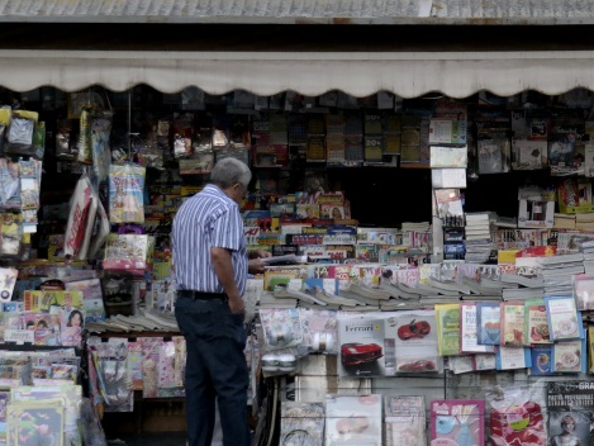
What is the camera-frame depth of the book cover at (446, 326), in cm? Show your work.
Edge pixels: (447, 303), (448, 356)
True size parallel to the image plane ≈ 26.9 cm
Size in pixels = sqrt((448 - 447)^2 + (356 - 303)^2) = 53 px
Focal length ≈ 2170 px
Distance = focal length * true size / size in pixels = 2170 * 26.9 / 53 = 1101.4 cm
